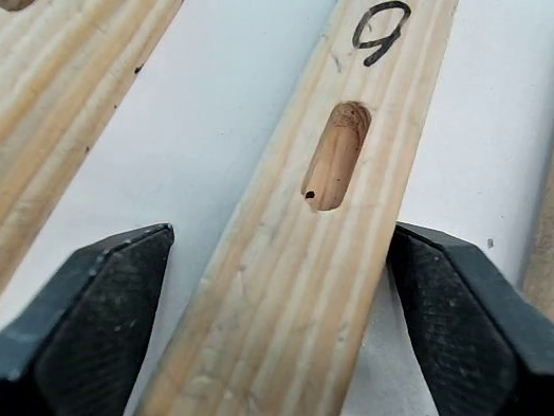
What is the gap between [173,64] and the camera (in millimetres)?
129

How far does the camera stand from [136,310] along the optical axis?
3.07 inches

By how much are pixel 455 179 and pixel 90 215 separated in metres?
0.12

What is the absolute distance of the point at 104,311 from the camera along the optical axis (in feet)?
0.21

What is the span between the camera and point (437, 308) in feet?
0.23

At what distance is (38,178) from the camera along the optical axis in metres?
0.10

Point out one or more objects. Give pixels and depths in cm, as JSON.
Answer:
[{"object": "numbered leg", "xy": [377, 64], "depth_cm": 10.5}]

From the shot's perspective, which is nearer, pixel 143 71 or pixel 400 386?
pixel 400 386

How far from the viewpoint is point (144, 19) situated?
4.91 inches

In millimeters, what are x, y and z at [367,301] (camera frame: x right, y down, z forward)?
(22, 23, 77)

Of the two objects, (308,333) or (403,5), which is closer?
(308,333)

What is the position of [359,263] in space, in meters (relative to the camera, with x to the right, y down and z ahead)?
(0.021, 0.014, 0.081)

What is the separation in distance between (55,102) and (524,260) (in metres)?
0.15

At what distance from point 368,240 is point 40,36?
0.12m

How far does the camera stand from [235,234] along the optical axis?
83 mm

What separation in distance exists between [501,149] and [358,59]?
0.197ft

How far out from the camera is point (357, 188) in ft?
0.29
